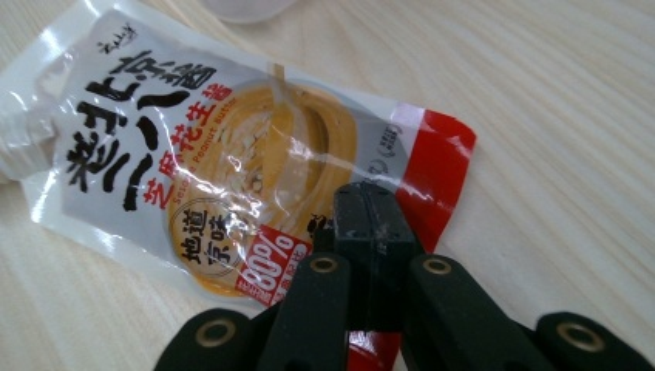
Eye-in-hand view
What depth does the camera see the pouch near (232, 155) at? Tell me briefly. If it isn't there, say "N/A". 11.1 cm from the camera.
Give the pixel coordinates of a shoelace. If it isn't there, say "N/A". N/A
